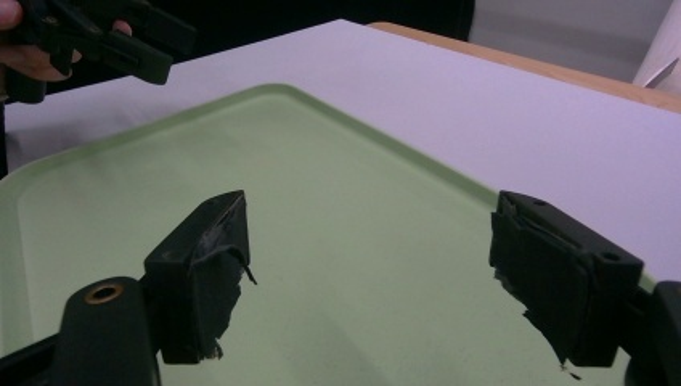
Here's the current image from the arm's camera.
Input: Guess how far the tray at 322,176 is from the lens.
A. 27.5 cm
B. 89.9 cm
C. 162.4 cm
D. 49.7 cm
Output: A.
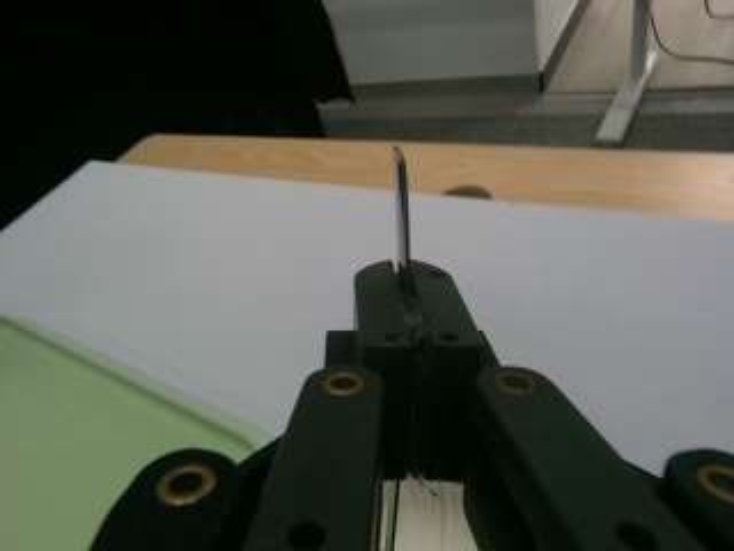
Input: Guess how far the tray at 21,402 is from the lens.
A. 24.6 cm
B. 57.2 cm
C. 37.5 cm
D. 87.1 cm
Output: C.
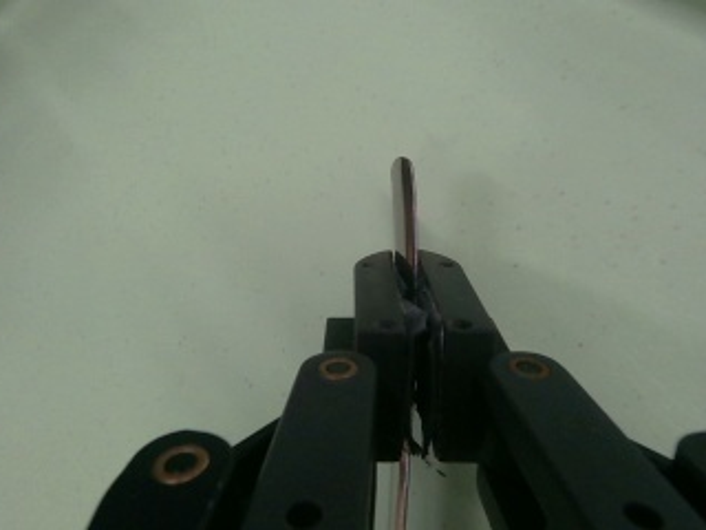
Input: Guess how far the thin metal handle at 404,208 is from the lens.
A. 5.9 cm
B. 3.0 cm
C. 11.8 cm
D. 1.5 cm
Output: C.
